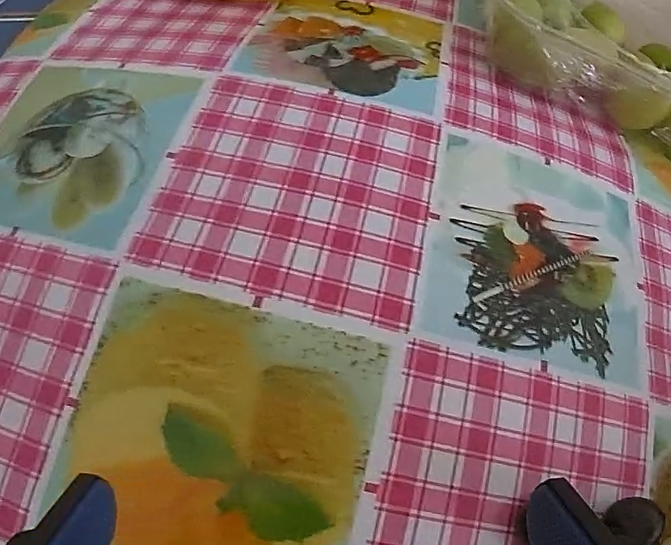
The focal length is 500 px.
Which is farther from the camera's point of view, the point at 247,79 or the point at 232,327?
the point at 247,79

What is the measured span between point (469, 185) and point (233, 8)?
20.6cm

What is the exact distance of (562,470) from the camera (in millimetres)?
180

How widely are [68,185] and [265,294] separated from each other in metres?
0.117

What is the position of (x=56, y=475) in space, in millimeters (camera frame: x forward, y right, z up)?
(155, -106, -74)

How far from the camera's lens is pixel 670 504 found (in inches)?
6.93

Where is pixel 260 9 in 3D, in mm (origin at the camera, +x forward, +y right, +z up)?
(309, -49, 184)

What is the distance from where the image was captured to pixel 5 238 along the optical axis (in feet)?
0.655

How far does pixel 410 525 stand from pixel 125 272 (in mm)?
154

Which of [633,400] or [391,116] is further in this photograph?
[391,116]

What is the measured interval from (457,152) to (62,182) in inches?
7.99

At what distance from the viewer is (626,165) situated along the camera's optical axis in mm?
272

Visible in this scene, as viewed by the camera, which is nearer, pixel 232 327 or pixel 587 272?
pixel 232 327

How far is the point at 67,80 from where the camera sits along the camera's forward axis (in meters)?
0.254

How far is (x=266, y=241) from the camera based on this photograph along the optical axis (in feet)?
0.703

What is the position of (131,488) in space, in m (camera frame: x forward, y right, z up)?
(0.158, -0.075, -0.077)

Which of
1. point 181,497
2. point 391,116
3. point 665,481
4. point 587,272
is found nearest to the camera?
point 181,497

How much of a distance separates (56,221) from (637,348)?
288 millimetres

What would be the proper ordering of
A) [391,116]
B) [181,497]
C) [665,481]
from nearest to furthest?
1. [181,497]
2. [665,481]
3. [391,116]

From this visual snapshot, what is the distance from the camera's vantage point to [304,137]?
24.6 cm

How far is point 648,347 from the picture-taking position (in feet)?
0.705

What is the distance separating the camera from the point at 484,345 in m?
0.203

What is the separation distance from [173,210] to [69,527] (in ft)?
0.529
